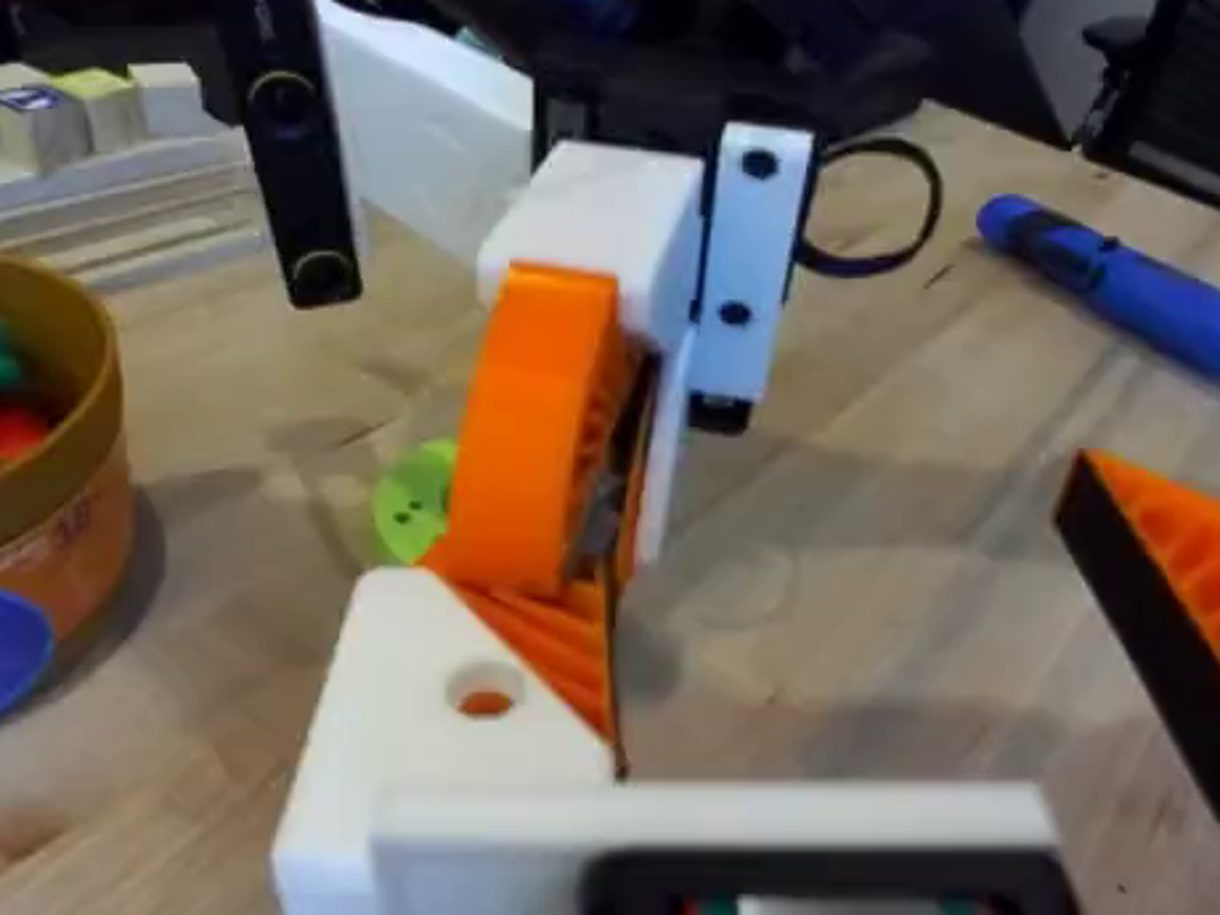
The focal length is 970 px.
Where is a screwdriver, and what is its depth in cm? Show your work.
Position in the image: (1133, 287)
Endpoints: (1116, 324), (1149, 257)
Apparent size = sqrt((1149 - 1116)**2 + (324 - 257)**2) = 75 px
Real size ~ 4.4 cm
Distance from the camera = focal length * real size / apparent size = 970 * 4.4 / 75 = 56.9 cm
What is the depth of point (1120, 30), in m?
1.67
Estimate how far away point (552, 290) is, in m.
0.15
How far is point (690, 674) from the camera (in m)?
0.35
